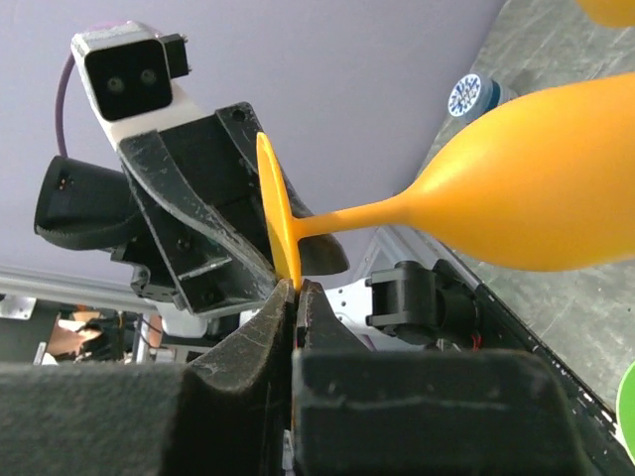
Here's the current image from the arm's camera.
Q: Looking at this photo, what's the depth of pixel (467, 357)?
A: 33 mm
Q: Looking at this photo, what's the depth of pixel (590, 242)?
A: 156 mm
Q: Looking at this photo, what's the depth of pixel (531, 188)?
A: 150 mm
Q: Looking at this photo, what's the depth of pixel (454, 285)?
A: 584 mm
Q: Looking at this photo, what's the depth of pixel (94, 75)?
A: 213 mm
